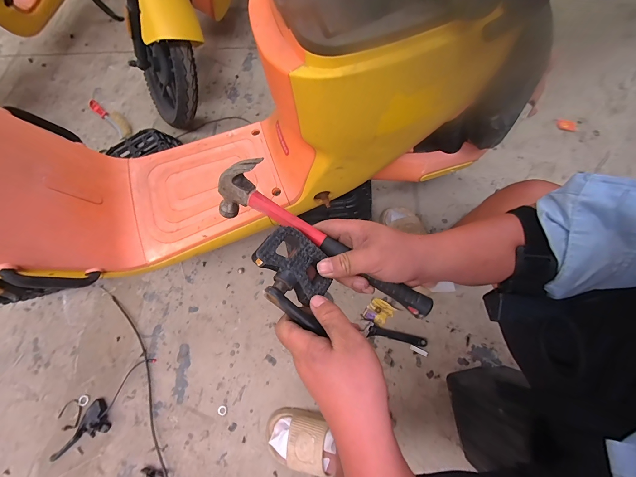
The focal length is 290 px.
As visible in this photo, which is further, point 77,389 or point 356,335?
point 77,389

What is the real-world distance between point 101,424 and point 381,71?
1012 millimetres

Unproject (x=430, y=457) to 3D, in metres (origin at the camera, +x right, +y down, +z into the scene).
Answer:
(0.282, 0.550, 0.717)

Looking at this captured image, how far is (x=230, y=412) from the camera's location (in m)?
0.754

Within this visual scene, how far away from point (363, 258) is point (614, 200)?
0.228 m

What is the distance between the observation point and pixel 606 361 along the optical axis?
335mm

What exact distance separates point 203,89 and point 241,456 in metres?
1.327

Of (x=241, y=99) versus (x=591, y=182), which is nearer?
(x=591, y=182)

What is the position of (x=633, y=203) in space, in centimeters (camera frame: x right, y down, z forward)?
(27.3, -3.0, 24.6)

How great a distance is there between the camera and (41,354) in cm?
82.0

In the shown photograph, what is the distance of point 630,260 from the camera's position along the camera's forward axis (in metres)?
0.270

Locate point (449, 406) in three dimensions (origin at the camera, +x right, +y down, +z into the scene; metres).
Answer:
(0.348, 0.447, 0.757)

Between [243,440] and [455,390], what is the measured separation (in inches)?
21.30

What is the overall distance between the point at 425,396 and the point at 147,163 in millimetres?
931

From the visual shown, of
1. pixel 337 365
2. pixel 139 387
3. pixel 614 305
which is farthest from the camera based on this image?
pixel 139 387

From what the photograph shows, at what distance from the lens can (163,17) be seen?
0.799 m

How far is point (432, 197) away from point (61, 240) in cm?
100.9

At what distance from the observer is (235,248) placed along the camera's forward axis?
0.926m

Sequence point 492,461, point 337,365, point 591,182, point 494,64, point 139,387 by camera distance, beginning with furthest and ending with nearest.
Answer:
point 139,387, point 492,461, point 494,64, point 591,182, point 337,365

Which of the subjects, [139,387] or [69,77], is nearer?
[139,387]

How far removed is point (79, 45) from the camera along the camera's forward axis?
1.343m

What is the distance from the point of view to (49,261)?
47.8 cm

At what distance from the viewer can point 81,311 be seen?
2.815ft
